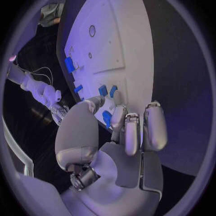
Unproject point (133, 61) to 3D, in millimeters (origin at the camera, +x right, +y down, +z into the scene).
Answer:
(41, -64, 88)

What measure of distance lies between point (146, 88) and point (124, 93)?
49 millimetres

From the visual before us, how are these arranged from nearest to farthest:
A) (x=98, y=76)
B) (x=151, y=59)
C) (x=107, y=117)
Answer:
1. (x=151, y=59)
2. (x=98, y=76)
3. (x=107, y=117)

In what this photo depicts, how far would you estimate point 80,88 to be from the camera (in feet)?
0.854

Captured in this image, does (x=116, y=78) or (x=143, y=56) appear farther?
(x=116, y=78)

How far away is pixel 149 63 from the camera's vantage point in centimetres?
7.3

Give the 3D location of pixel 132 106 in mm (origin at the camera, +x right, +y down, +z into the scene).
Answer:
(55, -4, 142)

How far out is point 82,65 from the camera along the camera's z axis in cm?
18.7

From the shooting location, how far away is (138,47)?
0.070m

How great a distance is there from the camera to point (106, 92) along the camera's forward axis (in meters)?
0.163

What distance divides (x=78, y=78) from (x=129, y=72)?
26.0 cm

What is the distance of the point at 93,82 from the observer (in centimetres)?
19.9

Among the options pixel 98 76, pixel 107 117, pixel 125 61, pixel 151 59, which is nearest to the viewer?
pixel 151 59

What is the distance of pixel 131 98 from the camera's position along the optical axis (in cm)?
13.2

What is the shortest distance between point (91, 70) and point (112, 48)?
10.0cm

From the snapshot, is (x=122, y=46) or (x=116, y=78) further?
(x=116, y=78)

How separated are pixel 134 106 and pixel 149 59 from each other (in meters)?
0.088

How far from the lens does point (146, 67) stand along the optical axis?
7.9cm

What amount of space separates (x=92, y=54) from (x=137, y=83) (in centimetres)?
12.4

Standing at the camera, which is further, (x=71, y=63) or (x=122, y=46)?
(x=71, y=63)

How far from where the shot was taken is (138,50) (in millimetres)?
72

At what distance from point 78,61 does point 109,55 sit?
0.455ft

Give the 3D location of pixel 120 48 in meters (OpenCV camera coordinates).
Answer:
(0.020, -0.084, 0.087)
